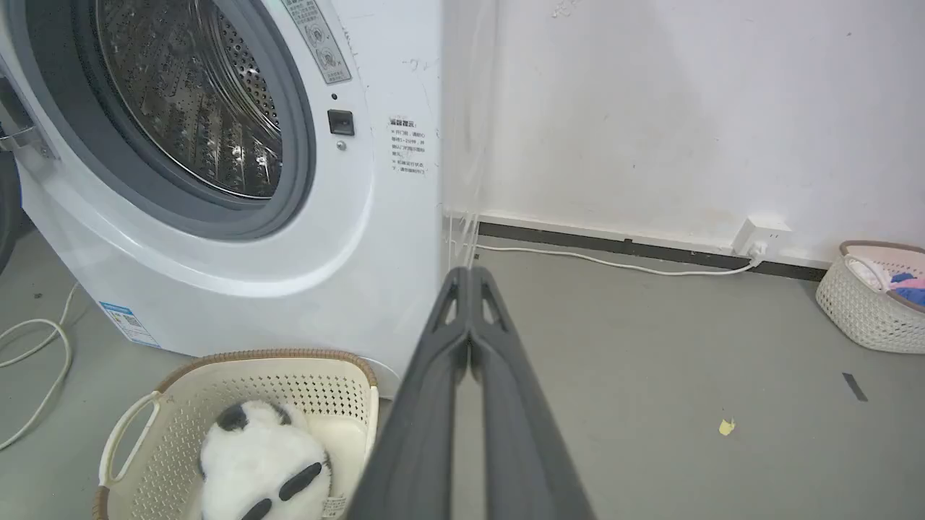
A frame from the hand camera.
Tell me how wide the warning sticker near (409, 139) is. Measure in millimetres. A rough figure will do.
32 millimeters.
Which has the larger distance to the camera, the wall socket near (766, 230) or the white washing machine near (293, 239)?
The wall socket.
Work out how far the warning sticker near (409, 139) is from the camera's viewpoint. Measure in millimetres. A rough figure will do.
303 millimeters.
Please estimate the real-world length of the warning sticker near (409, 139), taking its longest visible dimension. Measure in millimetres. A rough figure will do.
46 millimeters.
